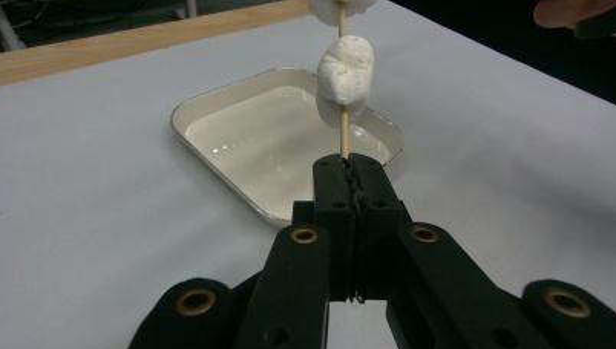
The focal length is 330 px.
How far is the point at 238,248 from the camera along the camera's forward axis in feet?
0.687

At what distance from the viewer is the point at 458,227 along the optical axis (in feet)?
0.810

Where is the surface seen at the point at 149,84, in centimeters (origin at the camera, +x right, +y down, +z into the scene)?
(-14.9, -8.4, 31.2)

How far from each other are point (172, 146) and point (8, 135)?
0.380 feet

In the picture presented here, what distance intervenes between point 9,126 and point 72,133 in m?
0.045

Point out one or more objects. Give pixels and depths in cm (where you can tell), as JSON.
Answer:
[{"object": "wooden skewer", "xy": [344, 135]}, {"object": "shallow white metal tray", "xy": [219, 146], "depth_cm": 26.7}]

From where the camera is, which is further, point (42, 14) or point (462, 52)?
point (42, 14)

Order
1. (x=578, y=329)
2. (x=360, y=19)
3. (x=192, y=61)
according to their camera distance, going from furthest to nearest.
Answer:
(x=360, y=19), (x=192, y=61), (x=578, y=329)

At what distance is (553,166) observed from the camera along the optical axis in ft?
1.027

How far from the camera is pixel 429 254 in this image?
0.066 metres

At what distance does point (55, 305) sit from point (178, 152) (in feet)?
0.408

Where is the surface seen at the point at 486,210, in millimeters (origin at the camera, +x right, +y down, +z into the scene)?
(142, 29, 262)

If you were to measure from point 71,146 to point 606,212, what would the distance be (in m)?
0.437

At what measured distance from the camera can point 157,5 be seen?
5.777ft

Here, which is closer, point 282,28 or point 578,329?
point 578,329

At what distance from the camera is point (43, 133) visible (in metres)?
0.253

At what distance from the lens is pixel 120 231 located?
207 mm

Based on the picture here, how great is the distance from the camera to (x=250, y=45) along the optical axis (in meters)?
0.392
